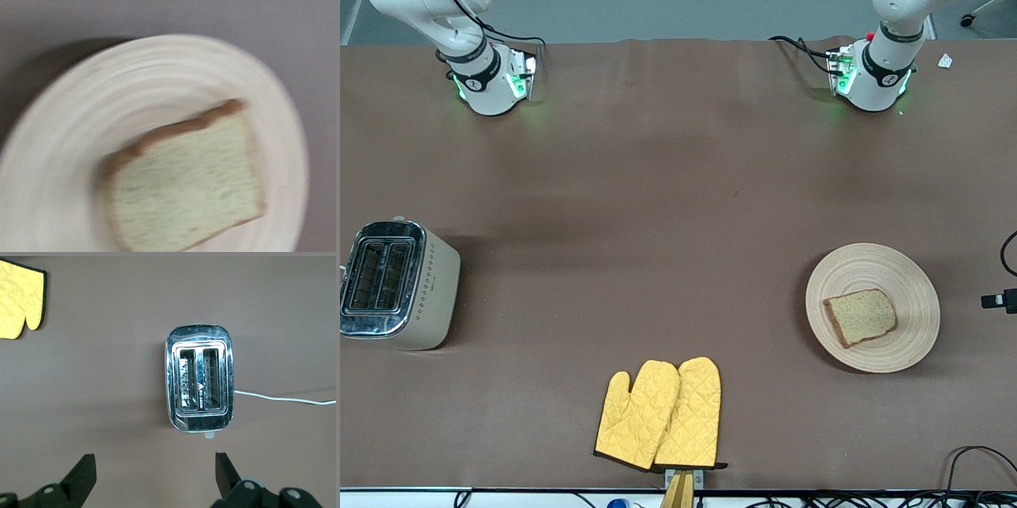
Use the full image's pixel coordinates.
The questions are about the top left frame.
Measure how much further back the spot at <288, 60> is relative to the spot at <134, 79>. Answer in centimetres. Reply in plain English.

11.1 cm farther.

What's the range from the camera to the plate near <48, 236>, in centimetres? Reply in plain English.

36.8 cm or so.

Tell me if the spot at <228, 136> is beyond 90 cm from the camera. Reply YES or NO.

NO

